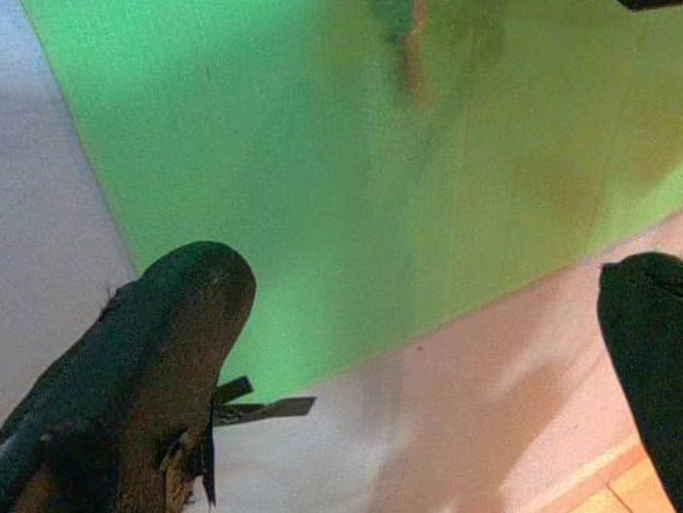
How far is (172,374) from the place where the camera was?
0.238 feet

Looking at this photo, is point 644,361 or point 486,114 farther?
point 486,114

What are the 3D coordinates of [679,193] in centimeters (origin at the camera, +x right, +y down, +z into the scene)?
(26.8, -5.0, 43.3)

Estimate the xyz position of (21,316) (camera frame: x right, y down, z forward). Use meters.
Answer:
(-0.127, 0.024, 0.231)

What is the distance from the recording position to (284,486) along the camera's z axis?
1.342 feet

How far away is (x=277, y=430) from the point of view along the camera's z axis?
36.2 cm

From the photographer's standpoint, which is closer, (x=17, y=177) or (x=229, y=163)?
(x=17, y=177)

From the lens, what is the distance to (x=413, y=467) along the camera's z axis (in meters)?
0.50

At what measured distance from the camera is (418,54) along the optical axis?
0.24 metres

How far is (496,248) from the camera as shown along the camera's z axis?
0.36m

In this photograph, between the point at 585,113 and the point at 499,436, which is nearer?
the point at 585,113

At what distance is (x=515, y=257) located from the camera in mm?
375

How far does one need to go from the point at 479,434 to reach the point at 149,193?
1.364 ft

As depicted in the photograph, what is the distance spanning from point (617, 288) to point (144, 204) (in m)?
0.18

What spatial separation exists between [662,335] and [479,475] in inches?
22.49

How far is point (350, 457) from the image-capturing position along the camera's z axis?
1.418 feet

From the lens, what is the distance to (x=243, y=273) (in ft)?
0.33

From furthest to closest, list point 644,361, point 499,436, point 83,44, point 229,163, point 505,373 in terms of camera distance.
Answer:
point 499,436 → point 505,373 → point 229,163 → point 83,44 → point 644,361

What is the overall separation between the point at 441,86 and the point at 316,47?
69 millimetres

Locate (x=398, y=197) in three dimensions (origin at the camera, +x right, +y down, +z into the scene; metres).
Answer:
(0.029, -0.030, 0.288)

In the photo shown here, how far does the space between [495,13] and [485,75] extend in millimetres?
30

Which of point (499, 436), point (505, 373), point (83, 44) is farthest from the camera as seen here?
point (499, 436)

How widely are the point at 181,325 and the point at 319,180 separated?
0.617 ft
